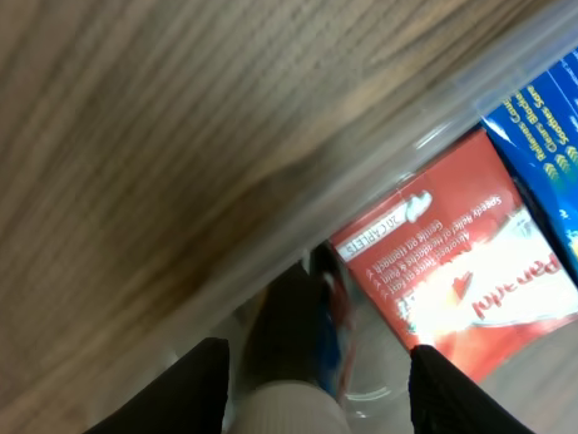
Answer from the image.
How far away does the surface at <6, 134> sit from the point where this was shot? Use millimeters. roughly 178 mm
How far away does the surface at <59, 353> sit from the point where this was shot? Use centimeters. roughly 20.0 cm
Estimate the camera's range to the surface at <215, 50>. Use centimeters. roughly 17.0 cm
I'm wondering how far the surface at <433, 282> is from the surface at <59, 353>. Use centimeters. roughly 17.5 cm
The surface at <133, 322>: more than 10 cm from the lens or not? yes
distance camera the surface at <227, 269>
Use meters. roughly 0.191 m
